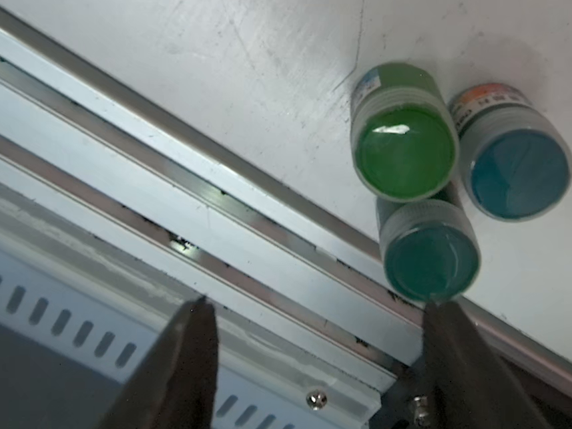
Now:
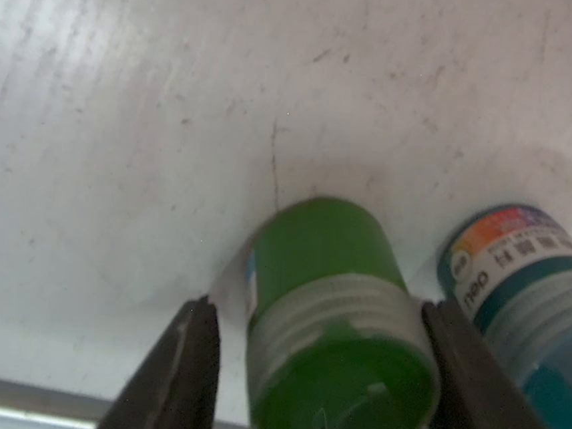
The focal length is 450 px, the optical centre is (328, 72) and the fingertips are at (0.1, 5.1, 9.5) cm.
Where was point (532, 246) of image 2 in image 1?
[504, 98]
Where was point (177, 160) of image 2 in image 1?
out of view
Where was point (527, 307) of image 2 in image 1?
[490, 119]
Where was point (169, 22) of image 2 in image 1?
out of view
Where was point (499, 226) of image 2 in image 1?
[487, 89]
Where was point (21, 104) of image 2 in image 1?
out of view
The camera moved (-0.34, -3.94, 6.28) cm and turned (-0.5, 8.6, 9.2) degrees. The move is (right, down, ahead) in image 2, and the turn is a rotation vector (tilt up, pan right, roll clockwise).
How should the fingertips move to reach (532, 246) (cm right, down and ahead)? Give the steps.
In image 1: (504, 98)
Lens distortion: small
Without the rotation = (504, 98) rotated by (0.5, -8.6, -9.2) degrees = (432, 71)
Disparity in y = 71 - 246 = -175 px
Pixels from centre = 71 - 72 = -1 px
Depth = (focal length × move down - pixels from centre × move ahead) / disparity = (450 × (-3.94) - (-1) × 6.28) / (-175) = (-1773 - (-6.28)) / (-175) = -1766.72 / (-175) = 10.1 cm
Right of the camera ≈ 4.6 cm
Down from the camera ≈ 3.7 cm
Offset = (right, down, depth) - fingertips = (4.6, 3.7, 10.1) - (0.1, 5.1, 9.5) = (4.5, -1.4, 0.6) cm
Is that point where the fingertips would close? maybe
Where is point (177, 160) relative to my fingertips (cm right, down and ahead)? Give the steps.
In image 1: out of view, so can't triangulate
Depth by eye ≈ 9.3 cm
Right of the camera = (x - centre x) × depth / focal length = (177 - 328) × 9.3 / 450 = -3.1 cm
Down from the camera = (y - centre y) × depth / focal length = (160 - 72) × 9.3 / 450 = 1.8 cm
Offset = (right, down, depth) - fingertips = (-3.1, 1.8, 9.3) - (0.1, 5.1, 9.5) = (-3.2, -3.3, -0.2) cm
Is that point where the fingertips would close? no
